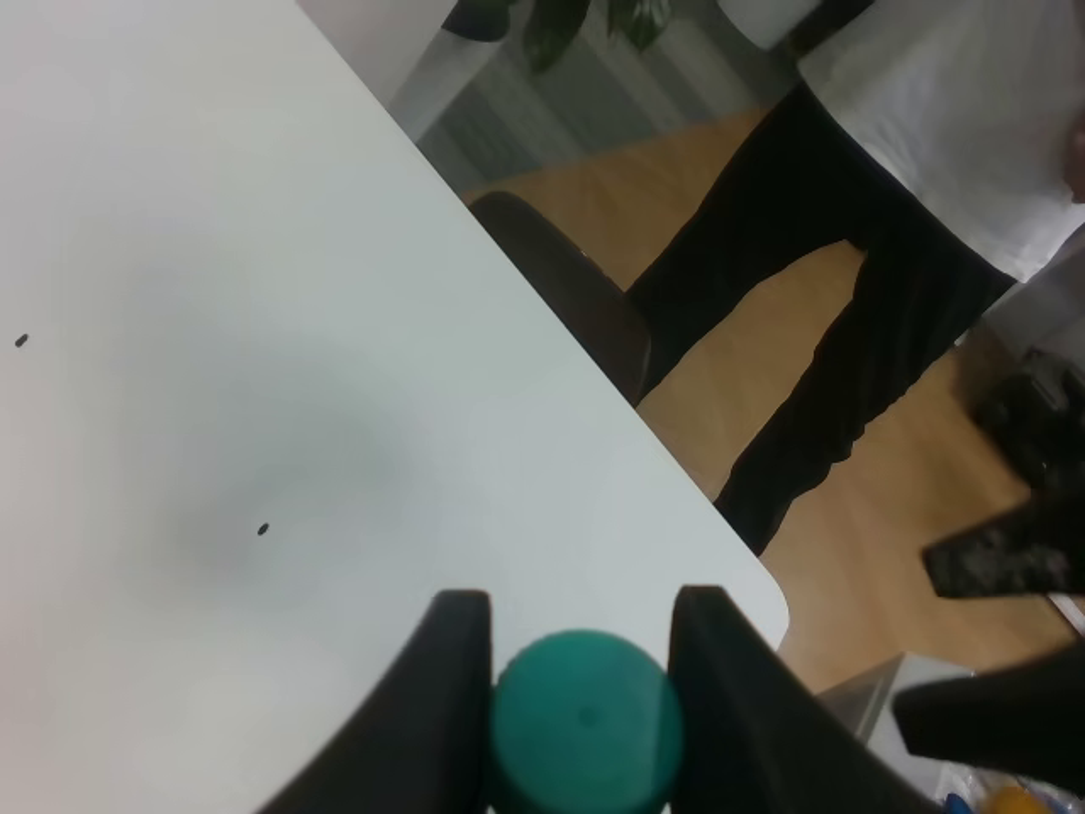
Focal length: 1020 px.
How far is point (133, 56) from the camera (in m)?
0.569
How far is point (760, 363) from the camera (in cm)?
254.9
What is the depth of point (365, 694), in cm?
43.8
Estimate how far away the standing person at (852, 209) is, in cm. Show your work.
Physical size ≈ 34.3 cm
Endpoints: (763, 120), (969, 326)
Size in the image = √((969 - 763)² + (326 - 120)²) = 291 px
Distance from the camera = focal length · physical size / size in the image = 1020 · 34.3 / 291 = 120.2 cm
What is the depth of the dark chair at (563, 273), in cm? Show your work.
Physical size ≈ 27.9 cm
Endpoints: (496, 191), (645, 372)
Size in the image = √((645 - 496)² + (372 - 191)²) = 234 px
Distance from the camera = focal length · physical size / size in the image = 1020 · 27.9 / 234 = 121.6 cm
